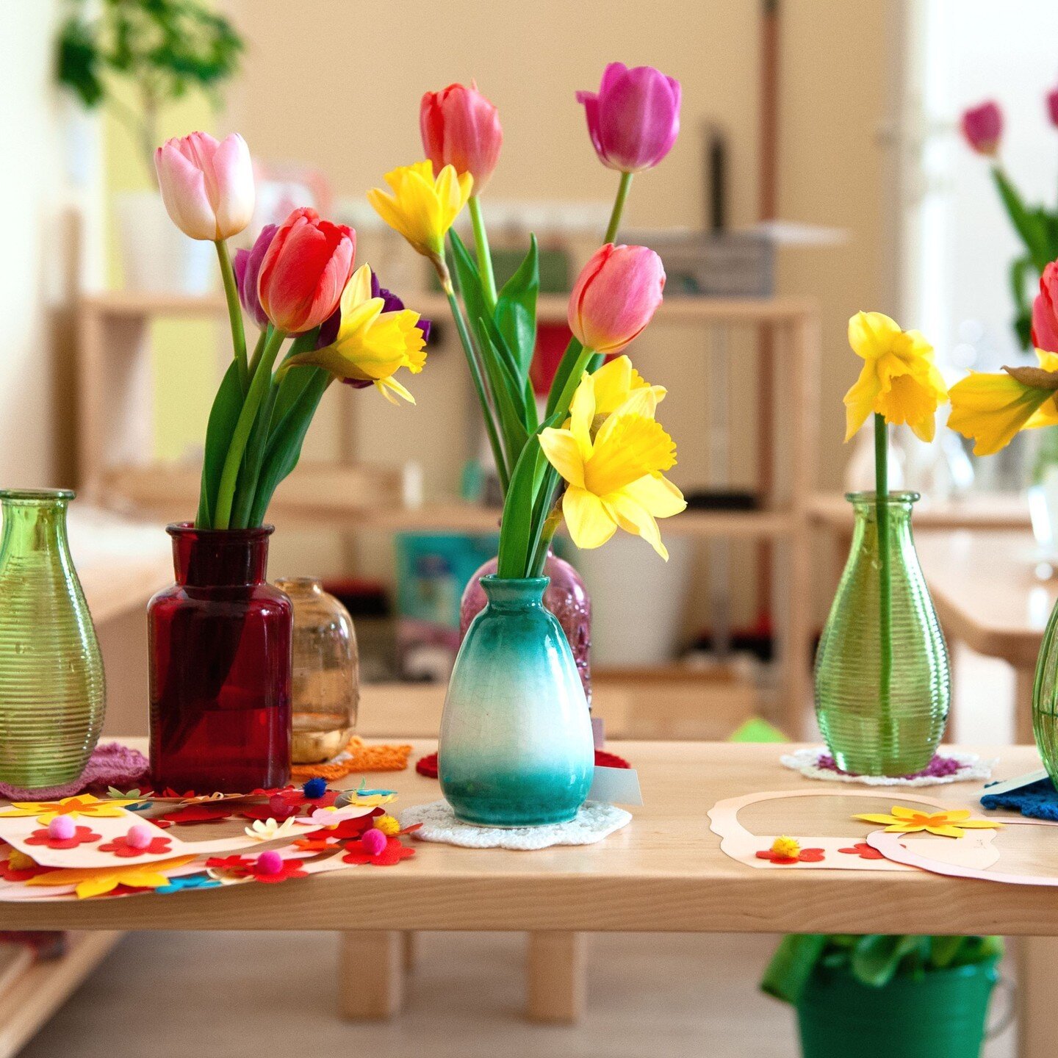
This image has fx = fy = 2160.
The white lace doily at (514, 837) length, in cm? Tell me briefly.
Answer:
Roughly 11.4 cm at its longest.
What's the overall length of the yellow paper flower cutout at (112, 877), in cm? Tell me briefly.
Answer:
Roughly 7.9 cm at its longest.
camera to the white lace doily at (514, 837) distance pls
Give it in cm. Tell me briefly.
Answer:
It's roughly 106.2 cm from the lens.
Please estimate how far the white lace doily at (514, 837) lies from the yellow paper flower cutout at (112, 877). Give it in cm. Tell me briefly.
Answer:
Close to 19.5 cm.
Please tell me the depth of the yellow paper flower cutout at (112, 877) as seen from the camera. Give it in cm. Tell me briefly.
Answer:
100.6 cm.
